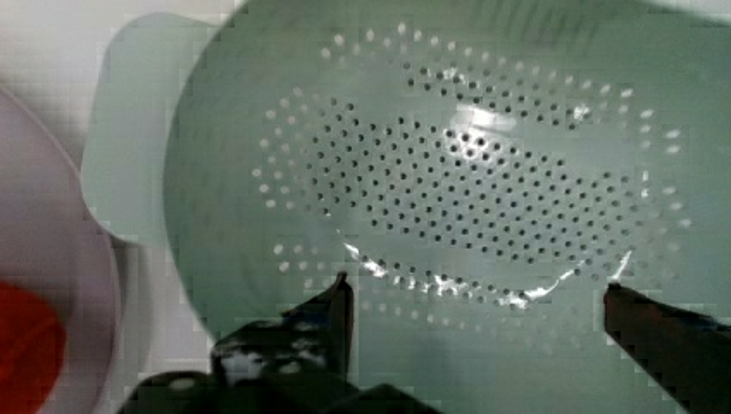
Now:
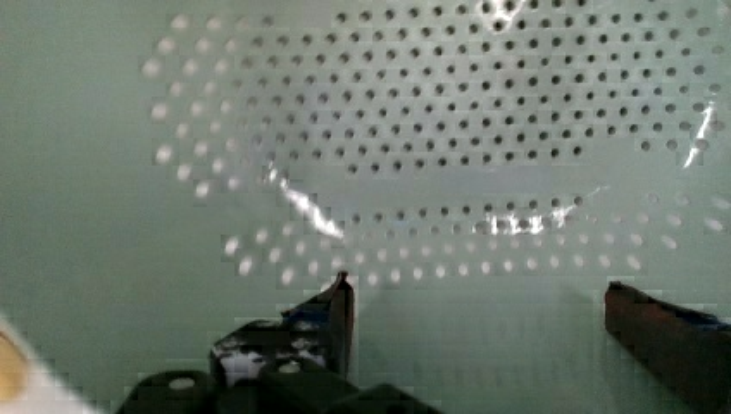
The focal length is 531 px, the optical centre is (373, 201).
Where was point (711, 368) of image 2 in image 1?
on the gripper
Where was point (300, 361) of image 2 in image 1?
on the gripper
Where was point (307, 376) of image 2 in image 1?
on the gripper
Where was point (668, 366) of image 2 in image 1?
on the gripper
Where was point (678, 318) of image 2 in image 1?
on the gripper
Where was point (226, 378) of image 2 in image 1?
on the gripper
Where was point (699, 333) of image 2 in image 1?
on the gripper
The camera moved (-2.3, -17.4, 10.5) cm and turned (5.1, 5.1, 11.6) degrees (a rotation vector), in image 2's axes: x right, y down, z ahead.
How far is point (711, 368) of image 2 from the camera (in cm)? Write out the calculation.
In image 1: it moves with the camera, so can't triangulate
Depth by eye ≈ 12.0 cm
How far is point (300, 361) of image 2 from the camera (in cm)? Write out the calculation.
In image 1: it moves with the camera, so can't triangulate
Depth by eye ≈ 10.4 cm
